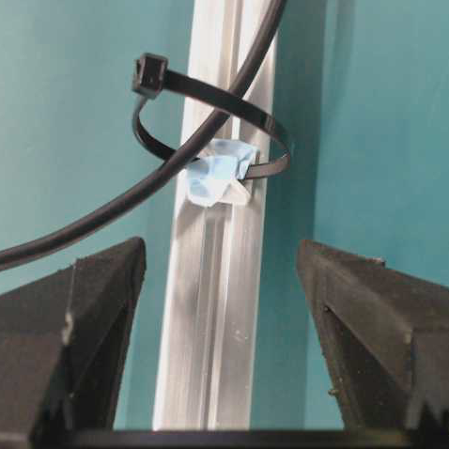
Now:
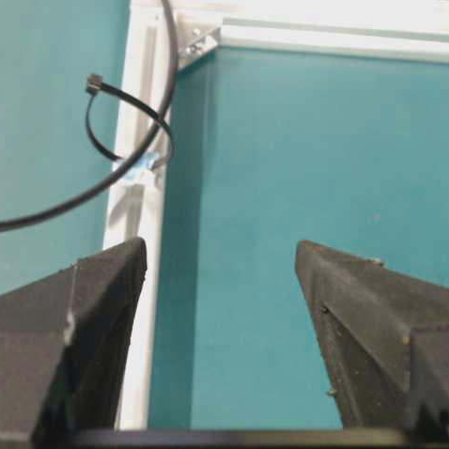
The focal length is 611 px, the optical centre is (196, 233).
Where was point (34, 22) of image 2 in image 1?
out of view
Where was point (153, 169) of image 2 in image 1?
[246, 181]
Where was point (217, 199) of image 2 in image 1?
[343, 205]
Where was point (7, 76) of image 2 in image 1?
out of view
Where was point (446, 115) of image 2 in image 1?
out of view
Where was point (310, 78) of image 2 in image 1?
out of view
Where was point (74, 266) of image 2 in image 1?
on the gripper
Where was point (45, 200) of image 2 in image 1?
[67, 204]
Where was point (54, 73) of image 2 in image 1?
out of view
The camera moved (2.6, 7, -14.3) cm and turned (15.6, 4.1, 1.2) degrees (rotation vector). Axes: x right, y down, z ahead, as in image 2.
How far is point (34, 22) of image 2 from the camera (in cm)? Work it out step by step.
Same point in image 1: out of view, so can't triangulate
Depth by eye ≈ 41.3 cm
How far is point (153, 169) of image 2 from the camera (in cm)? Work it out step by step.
Same point in image 1: (246, 181)
Lens distortion: small
Without the rotation = (246, 181) rotated by (-15.6, -4.1, -1.2) degrees = (203, 348)
Disparity in y = 348 - 169 = 179 px
Pixels from centre = 348 - 233 = 115 px
Depth = (focal length * move down - pixels from centre * move ahead) / disparity = (611 * 7 - 115 * (-14.3)) / 179 = (4277 - (-1644.5)) / 179 = 5921.5 / 179 = 33.1 cm
